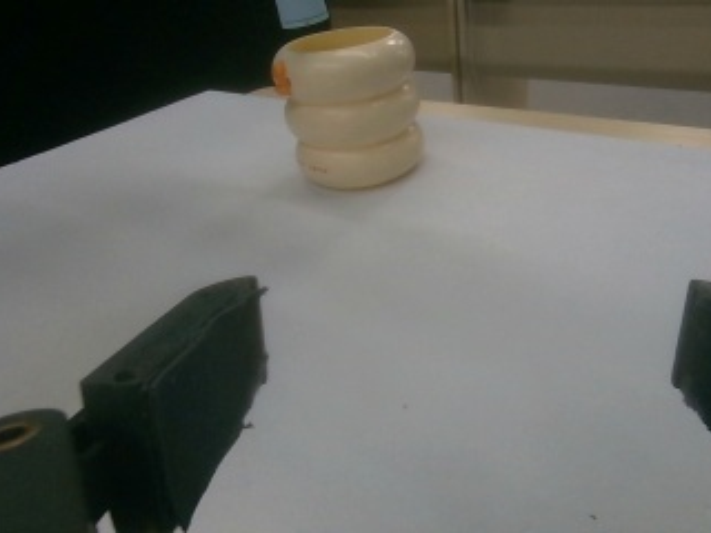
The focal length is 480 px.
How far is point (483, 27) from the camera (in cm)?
168.5
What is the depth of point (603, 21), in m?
1.493
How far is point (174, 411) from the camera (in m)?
0.063
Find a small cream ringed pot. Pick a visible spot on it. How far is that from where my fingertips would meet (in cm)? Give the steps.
Where the fingertips would meet: pixel (461, 303), depth ≈ 11.2 cm
Small cream ringed pot: pixel (341, 72), depth ≈ 31.1 cm
Ahead = object depth − fingertip depth = 31.1 − 11.2 = 19.9 cm
Right of the fingertips ≈ -6.2 cm
Down from the fingertips ≈ -13.5 cm
Distance = √(ahead² + right² + down²) = √(19.9² + (-6.2)² + (-13.5)²) = 24.8 cm
